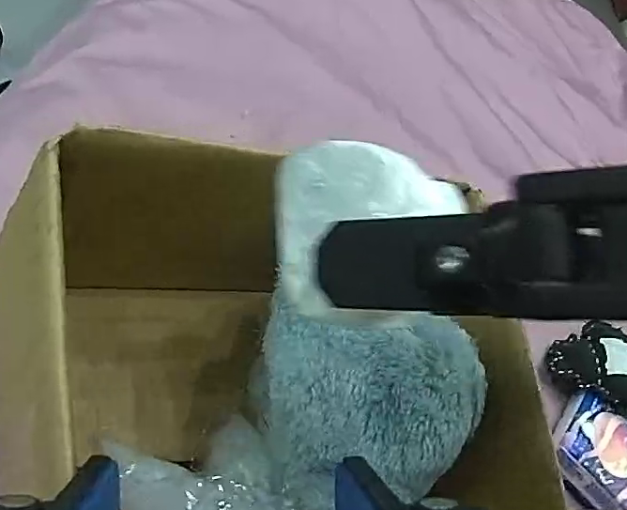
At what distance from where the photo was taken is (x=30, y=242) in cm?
17.8

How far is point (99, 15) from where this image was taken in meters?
0.36

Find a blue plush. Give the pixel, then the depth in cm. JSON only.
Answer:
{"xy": [369, 391], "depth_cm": 21.4}

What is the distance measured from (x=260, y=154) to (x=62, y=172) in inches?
2.38

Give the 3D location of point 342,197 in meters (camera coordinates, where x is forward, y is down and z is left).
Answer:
(0.155, -0.013, -0.006)

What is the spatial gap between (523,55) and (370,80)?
0.18m

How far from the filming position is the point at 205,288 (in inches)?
10.94

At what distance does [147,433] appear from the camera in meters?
0.24

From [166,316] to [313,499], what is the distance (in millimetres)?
96

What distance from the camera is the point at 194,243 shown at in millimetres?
248

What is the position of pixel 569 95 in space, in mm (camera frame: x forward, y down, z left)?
(539, -132, -211)

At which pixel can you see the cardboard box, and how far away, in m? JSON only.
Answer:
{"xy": [28, 336], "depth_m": 0.171}

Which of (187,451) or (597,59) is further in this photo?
(597,59)

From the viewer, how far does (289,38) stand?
40.9cm

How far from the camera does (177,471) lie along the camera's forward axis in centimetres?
21.1

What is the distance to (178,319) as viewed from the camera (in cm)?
26.9

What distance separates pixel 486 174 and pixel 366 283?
32.9 cm

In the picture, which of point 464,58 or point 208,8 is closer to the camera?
point 208,8

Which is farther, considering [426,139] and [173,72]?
[426,139]
